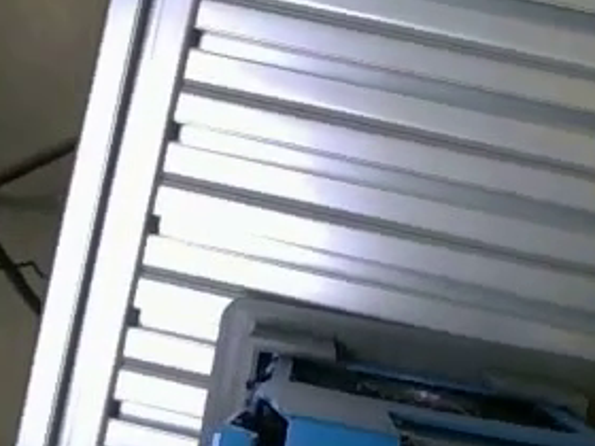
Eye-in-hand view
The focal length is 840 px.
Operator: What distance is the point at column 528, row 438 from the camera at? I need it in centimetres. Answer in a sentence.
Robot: The z-distance from the camera to the point at column 528, row 438 is 22.7 cm.
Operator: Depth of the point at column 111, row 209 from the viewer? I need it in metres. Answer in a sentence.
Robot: From the lens, the point at column 111, row 209 is about 0.359 m away.
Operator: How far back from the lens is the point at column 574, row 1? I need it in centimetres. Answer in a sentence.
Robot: The camera is separated from the point at column 574, row 1 by 35.1 cm.
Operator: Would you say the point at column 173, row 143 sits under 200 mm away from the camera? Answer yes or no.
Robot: No
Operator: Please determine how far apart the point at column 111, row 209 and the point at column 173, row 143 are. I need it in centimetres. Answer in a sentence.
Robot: Taking depth into account, the point at column 111, row 209 and the point at column 173, row 143 are 3.9 cm apart.
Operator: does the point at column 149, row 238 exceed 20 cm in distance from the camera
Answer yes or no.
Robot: Yes
